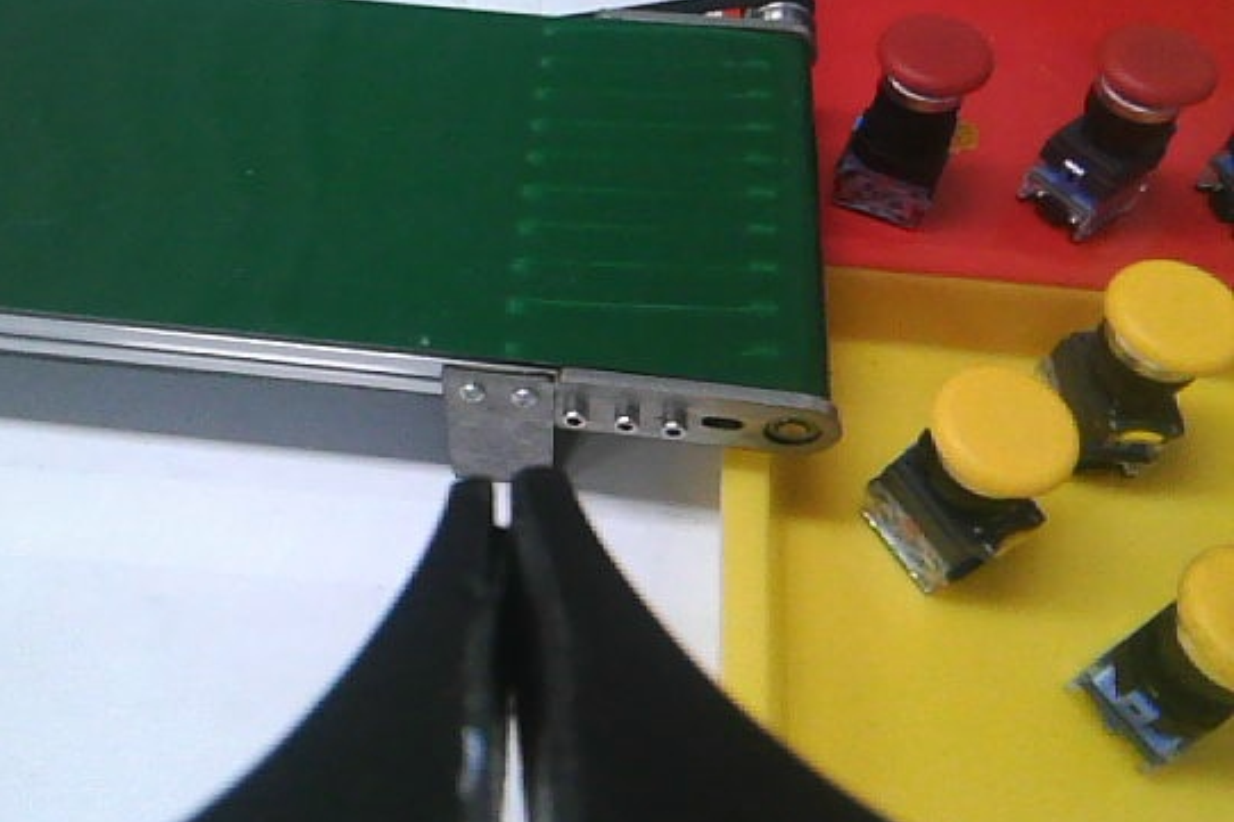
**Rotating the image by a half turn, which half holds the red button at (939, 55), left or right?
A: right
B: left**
B: left

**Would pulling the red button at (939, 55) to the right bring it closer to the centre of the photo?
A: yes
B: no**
B: no

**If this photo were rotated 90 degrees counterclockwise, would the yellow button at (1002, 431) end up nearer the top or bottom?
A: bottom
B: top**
B: top

